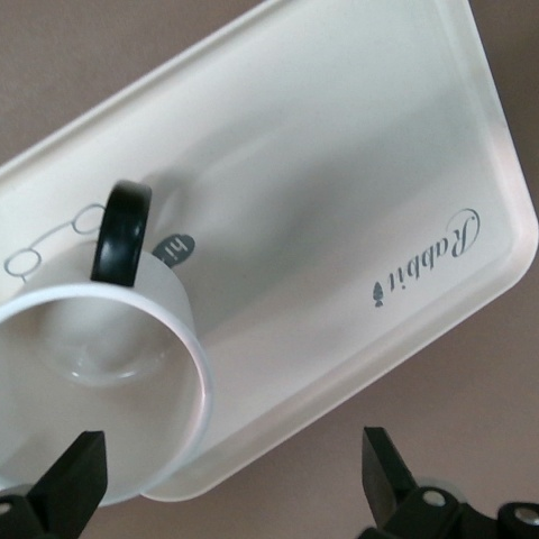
Prompt: Assuming x increases rightward, does the cup have a larger x-coordinate than the image's centre pixel?
Response: no

Prompt: The cup sits toward which compass direction, east or west, if this photo was taken with the camera level and looking south?
Response: east

